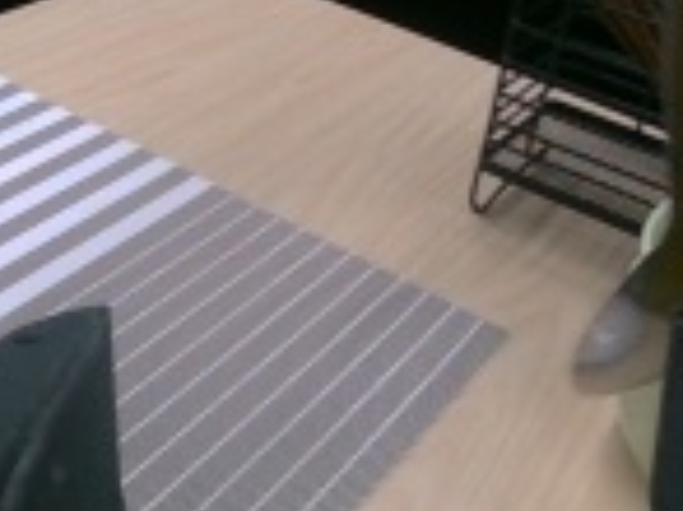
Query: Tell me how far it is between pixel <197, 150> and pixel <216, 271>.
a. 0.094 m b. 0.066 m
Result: a. 0.094 m
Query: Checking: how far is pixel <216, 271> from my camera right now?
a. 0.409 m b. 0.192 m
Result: a. 0.409 m
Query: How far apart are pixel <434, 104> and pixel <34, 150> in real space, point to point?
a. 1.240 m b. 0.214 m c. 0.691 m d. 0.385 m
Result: b. 0.214 m
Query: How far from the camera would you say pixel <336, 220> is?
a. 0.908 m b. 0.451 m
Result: b. 0.451 m
